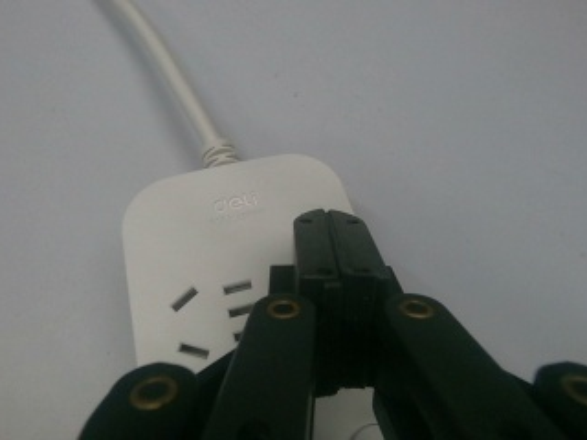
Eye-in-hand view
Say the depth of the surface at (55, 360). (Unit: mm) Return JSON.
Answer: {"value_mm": 122}
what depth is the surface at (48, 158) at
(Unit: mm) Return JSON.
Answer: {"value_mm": 154}
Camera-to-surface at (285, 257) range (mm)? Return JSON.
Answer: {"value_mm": 110}
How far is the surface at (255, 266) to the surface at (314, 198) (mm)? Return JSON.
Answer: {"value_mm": 27}
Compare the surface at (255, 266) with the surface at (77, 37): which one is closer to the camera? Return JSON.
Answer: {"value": "surface at (255, 266)"}
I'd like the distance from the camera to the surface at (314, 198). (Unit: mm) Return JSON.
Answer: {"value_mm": 120}
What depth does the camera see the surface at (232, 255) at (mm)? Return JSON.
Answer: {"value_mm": 110}
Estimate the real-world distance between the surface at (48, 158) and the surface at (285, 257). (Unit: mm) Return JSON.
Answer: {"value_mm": 110}
